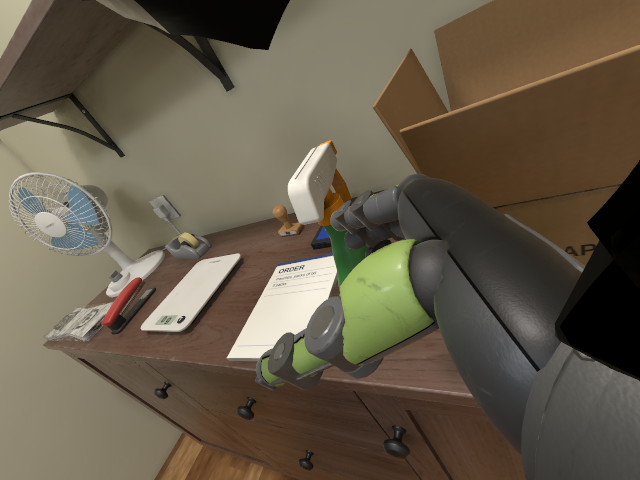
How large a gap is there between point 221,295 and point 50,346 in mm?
650

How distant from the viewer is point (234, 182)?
0.816m

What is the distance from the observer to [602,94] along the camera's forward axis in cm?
14.8

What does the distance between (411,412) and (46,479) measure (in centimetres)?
138.6

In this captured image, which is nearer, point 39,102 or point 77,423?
point 39,102

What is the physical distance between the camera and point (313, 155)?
29.7cm

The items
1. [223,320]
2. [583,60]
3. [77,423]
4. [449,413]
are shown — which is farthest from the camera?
[77,423]

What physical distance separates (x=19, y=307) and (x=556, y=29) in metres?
1.571

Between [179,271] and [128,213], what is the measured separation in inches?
16.78

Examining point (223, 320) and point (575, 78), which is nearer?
point (575, 78)

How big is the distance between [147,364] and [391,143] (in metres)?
0.705

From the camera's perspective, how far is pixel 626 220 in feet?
0.048

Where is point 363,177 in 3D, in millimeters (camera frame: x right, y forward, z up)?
(97, 672, 140)

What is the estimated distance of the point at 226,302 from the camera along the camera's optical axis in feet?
1.976

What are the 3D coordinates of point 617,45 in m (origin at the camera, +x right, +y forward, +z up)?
(0.337, 0.340, 0.220)

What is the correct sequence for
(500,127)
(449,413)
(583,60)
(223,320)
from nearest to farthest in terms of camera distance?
(500,127), (449,413), (583,60), (223,320)

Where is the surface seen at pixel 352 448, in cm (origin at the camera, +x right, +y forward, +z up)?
(5.9, 54.7, -38.0)

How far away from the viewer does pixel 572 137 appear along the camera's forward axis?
17.5 cm

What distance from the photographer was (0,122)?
0.715 metres

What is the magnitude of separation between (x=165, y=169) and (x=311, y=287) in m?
0.644

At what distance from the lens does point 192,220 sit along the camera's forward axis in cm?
99.2

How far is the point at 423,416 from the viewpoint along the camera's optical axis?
0.379 m

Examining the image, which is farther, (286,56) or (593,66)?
(286,56)
